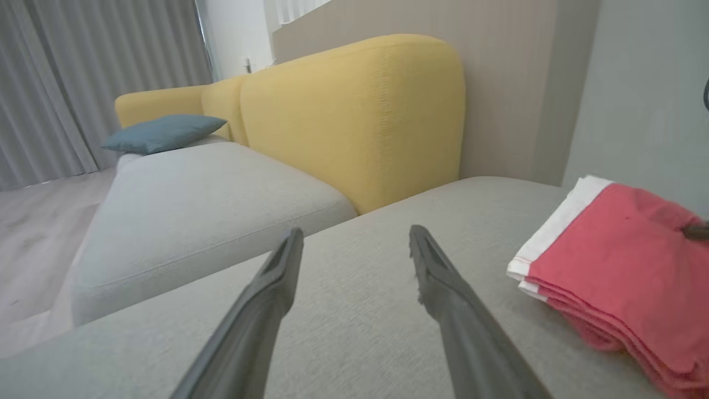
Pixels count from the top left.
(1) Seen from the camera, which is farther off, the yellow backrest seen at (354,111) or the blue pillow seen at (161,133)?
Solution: The blue pillow
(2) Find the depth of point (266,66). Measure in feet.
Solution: Around 5.8 feet
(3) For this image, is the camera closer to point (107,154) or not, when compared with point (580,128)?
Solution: No
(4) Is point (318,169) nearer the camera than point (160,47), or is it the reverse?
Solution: Point (318,169)
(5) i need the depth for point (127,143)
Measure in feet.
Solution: Around 4.4 feet
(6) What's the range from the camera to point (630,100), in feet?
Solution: Around 2.0 feet
